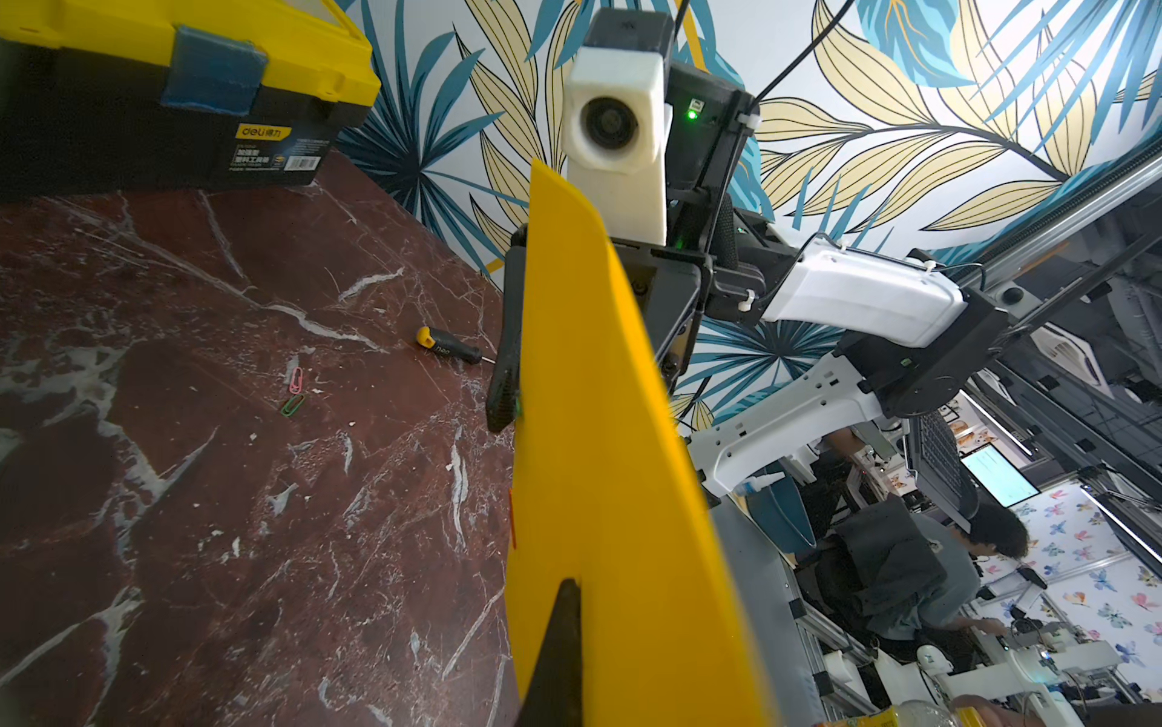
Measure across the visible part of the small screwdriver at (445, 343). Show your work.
Real size ~ 8.7 cm
Endpoints: (418, 330), (479, 361)
Size in the image = sqrt((479 - 418)**2 + (361 - 330)**2) = 68 px
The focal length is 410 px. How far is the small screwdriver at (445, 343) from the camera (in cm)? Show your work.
Depth = focal length * real size / size in the image = 410 * 8.7 / 68 = 52.5 cm
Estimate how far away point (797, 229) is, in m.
0.654
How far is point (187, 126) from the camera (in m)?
0.331
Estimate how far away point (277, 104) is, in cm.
37.3
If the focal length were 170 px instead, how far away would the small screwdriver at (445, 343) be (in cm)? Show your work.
Depth = focal length * real size / size in the image = 170 * 8.7 / 68 = 21.7 cm
